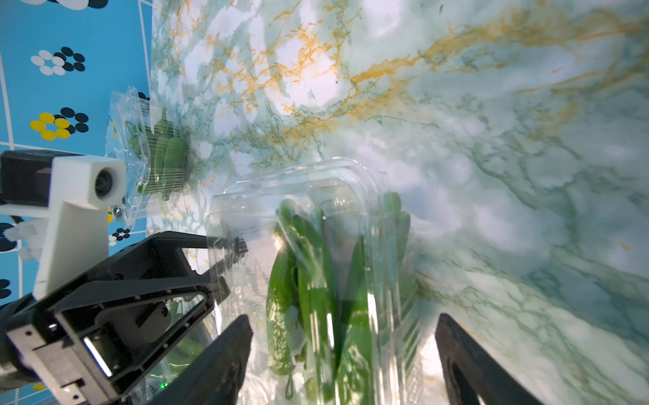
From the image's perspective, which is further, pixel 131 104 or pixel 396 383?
pixel 131 104

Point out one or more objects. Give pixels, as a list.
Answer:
- clear clamshell container [351,168]

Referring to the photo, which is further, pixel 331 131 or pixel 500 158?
pixel 331 131

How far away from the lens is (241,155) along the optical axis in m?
0.239

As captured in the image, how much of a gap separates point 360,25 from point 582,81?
4.67 inches

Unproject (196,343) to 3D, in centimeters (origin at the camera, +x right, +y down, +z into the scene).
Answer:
(-20.5, 20.0, 33.4)

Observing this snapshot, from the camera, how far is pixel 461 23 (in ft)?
0.376

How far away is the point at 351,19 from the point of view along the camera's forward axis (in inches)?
6.03

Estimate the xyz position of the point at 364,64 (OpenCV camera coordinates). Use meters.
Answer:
(0.019, -0.082, 0.148)

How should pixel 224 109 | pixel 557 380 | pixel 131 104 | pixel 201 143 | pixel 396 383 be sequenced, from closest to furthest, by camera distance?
pixel 557 380
pixel 396 383
pixel 224 109
pixel 201 143
pixel 131 104

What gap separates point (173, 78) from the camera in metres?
0.339

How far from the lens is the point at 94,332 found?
0.135m

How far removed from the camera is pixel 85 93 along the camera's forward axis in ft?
1.461

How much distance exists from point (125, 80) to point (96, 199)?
0.495 metres

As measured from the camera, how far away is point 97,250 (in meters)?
0.167

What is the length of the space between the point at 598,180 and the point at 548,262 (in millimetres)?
36

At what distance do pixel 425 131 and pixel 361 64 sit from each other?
6.2 cm

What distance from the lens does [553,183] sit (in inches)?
3.81
